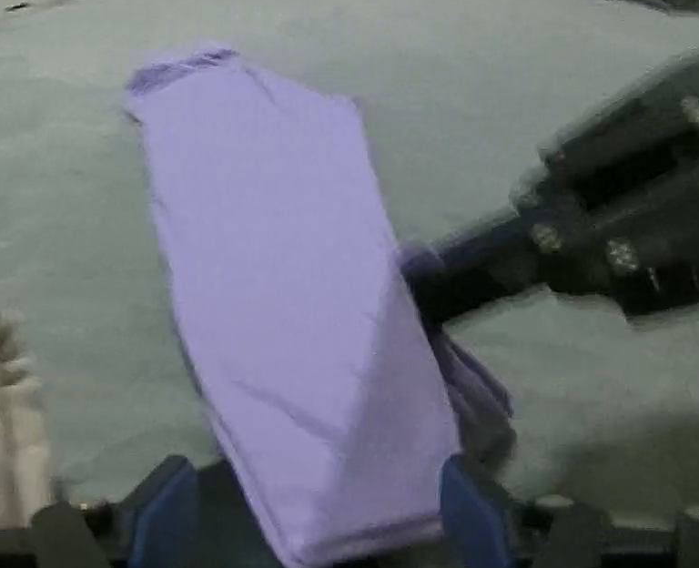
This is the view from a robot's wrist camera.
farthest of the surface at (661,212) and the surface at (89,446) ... The surface at (89,446)
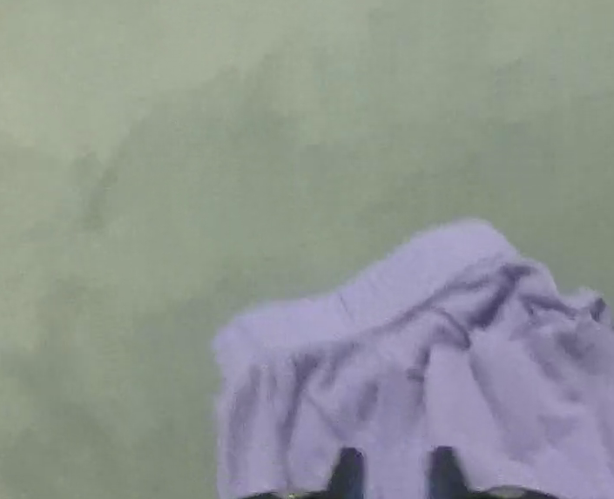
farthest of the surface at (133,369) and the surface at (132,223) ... The surface at (132,223)
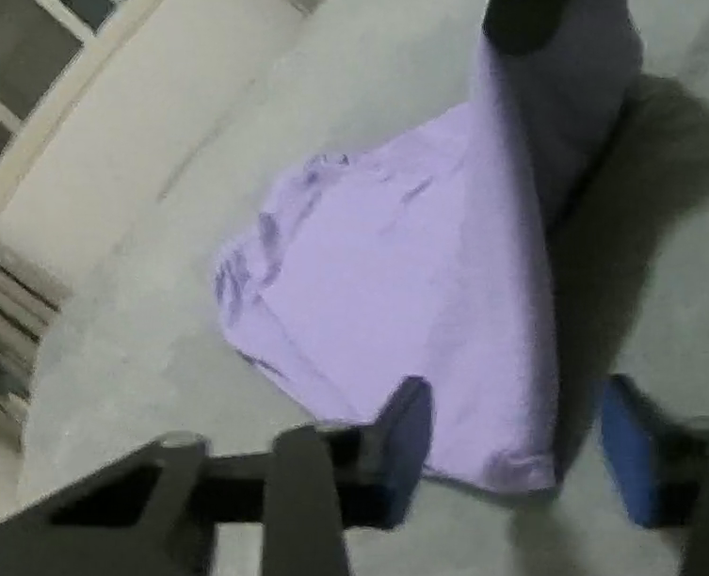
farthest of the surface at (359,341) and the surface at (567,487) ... The surface at (359,341)
